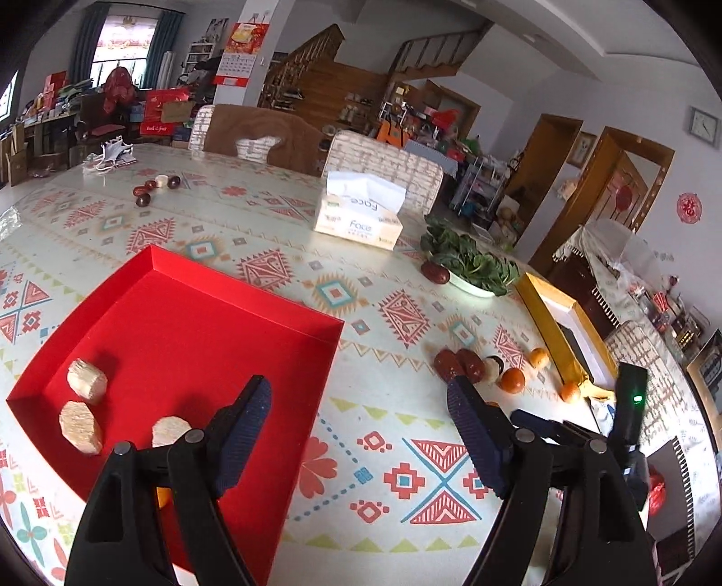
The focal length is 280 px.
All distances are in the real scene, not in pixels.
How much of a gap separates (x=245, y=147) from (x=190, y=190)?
0.468 meters

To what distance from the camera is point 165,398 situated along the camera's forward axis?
0.171 metres

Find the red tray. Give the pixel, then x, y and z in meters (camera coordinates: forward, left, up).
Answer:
(190,325), at (0.229, 0.162, -0.020)

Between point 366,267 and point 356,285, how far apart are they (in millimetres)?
56

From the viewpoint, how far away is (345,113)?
2860 millimetres

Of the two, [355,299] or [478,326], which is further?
[478,326]

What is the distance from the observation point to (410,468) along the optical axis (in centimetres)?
20.4

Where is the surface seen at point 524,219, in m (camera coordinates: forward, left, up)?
(2.996, -2.105, 1.078)

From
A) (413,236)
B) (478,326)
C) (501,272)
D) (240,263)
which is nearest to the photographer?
(240,263)

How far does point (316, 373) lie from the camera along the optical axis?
0.801 feet

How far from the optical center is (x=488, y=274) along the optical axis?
437 mm

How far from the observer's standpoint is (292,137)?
774 millimetres

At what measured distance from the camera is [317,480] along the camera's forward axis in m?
0.174

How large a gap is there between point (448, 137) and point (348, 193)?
2.835 m

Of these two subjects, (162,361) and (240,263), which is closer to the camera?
(162,361)

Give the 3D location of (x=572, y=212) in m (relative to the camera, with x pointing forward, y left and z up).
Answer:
(2.109, -2.166, 0.938)

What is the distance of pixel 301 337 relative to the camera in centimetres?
26.8

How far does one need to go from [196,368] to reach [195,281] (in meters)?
0.101
